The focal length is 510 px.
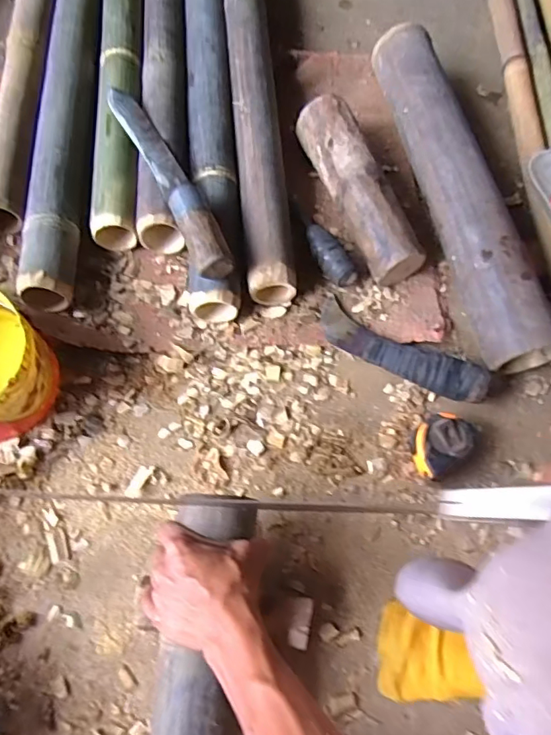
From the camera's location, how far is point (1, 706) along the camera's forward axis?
0.440m

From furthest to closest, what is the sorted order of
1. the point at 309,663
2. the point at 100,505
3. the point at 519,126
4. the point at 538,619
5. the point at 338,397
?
the point at 519,126 > the point at 338,397 > the point at 100,505 > the point at 309,663 > the point at 538,619

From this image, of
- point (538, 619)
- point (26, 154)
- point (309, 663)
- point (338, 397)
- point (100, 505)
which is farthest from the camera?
point (26, 154)

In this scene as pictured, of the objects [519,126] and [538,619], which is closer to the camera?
[538,619]

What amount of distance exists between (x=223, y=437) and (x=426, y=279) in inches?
12.39

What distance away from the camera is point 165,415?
1.857ft

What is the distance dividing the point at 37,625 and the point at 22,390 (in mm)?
231

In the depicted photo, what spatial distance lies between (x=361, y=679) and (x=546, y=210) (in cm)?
56.5

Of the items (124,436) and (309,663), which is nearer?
(309,663)

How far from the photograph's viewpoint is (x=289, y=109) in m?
0.750

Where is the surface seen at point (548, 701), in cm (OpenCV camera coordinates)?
(7.8, 9.6, 14.2)

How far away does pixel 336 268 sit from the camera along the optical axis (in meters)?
0.601

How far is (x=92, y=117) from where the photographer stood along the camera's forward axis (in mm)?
689

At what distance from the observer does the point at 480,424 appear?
58.0cm

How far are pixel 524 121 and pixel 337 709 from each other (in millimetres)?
753

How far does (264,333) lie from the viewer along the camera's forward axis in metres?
0.602

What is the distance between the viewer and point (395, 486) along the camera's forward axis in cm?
54.5

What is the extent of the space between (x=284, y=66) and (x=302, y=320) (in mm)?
400

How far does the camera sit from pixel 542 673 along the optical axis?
144 mm

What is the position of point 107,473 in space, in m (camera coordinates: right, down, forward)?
(-0.182, 0.115, 0.535)

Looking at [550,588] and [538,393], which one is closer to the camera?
[550,588]

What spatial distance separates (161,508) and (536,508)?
0.355 meters

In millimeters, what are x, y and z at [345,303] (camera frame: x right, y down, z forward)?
(83, -75, 622)
